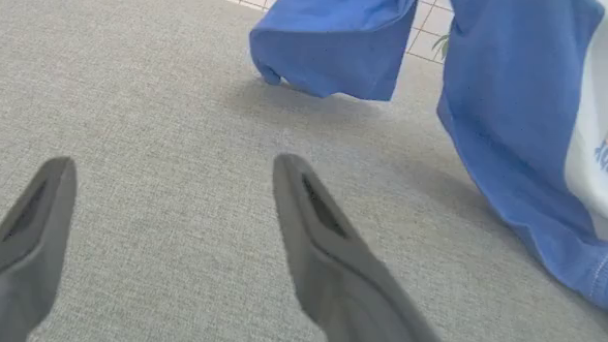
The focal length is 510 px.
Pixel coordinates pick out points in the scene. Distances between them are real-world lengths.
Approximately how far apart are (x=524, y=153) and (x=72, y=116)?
0.869ft

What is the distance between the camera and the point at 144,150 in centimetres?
28.7

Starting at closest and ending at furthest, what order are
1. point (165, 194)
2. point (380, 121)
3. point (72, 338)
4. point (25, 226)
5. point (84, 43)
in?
point (25, 226) → point (72, 338) → point (165, 194) → point (84, 43) → point (380, 121)

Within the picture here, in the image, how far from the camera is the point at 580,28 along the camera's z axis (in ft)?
0.97

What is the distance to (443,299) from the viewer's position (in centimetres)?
28.7

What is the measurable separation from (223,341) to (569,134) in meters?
0.22

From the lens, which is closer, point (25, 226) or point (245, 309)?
point (25, 226)

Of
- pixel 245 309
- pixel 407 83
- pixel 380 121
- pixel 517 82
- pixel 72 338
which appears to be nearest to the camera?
pixel 72 338

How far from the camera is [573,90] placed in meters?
0.31

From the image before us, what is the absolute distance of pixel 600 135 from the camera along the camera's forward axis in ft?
1.04

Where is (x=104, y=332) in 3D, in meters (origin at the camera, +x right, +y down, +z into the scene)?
(-0.083, 0.069, 0.206)

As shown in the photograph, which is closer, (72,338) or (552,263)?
(72,338)

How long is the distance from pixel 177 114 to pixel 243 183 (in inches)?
2.71

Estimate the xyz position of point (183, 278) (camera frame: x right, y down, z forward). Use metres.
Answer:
(-0.056, 0.051, 0.237)

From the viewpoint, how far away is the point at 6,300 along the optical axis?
70mm

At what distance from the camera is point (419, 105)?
0.44 metres

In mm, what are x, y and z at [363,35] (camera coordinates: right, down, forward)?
(32, -78, 307)

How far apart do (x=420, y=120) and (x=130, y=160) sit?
0.23m

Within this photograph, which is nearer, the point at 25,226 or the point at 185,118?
the point at 25,226

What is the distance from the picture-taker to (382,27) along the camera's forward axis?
298mm

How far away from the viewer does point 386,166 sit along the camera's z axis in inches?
13.87

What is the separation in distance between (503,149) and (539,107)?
0.111 ft

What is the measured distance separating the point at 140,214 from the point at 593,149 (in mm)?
244
